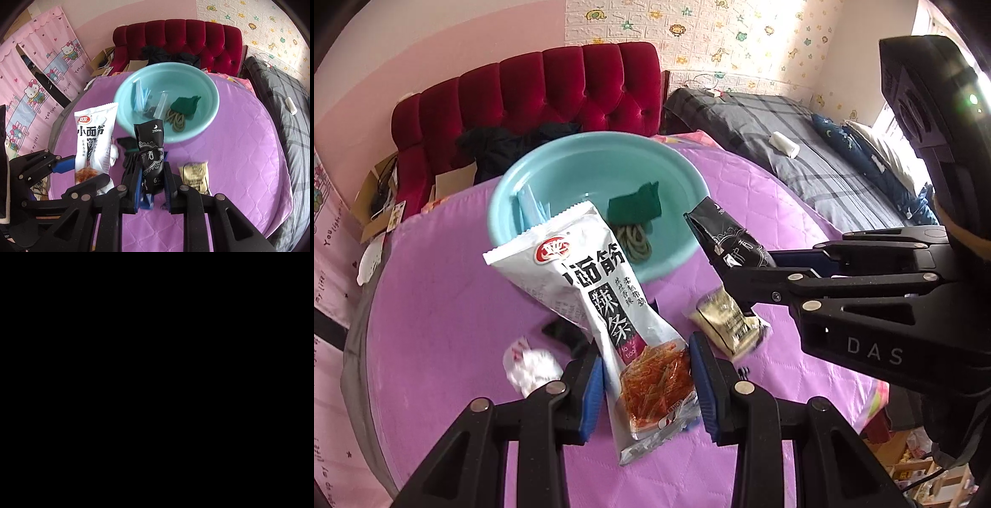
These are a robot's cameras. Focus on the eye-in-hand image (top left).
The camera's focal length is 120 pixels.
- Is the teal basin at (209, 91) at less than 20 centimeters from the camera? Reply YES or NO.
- NO
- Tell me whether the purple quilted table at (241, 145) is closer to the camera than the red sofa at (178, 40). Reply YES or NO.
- YES
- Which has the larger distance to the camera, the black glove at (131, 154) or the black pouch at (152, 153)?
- The black glove, I'd say.
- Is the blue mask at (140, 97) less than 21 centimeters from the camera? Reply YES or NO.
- NO
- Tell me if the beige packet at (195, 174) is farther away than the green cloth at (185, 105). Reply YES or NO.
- NO
